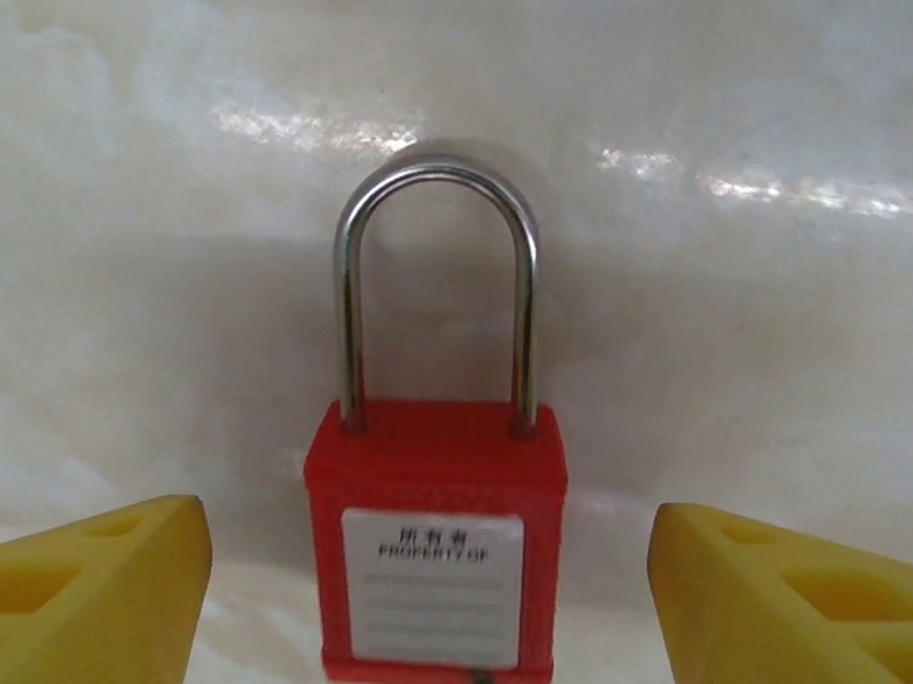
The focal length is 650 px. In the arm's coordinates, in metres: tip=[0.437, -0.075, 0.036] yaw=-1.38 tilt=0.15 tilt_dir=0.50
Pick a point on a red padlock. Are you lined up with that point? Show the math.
Red padlock: at (435, 537)
Spot straight below the gripper: (429, 529)
Error right in the picture ≈ 0.001 m
Error up in the picture ≈ -0.001 m
Picture right, in the arm's axes = (cos(yaw), sin(yaw)) = (cos(-1.38), sin(-1.38)) = (0.190, -0.982)
Picture up, in the arm's axes = (-sin(yaw), cos(yaw)) = (0.982, 0.190)
Move = error right × picture right + error up × picture up = 0.001 × (0.190, -0.982) + (-0.001) × (0.982, 0.190) = (-0.001, -0.001) m
Goal = tip + move = (0.437, -0.075) + (-0.001, -0.001) = (0.436, -0.076) m
Length of the move = √((-0.001)² + (-0.001)²) = 0.001 m
Lined up (within 0.02 m)? 0.001 < 0.02, so yes
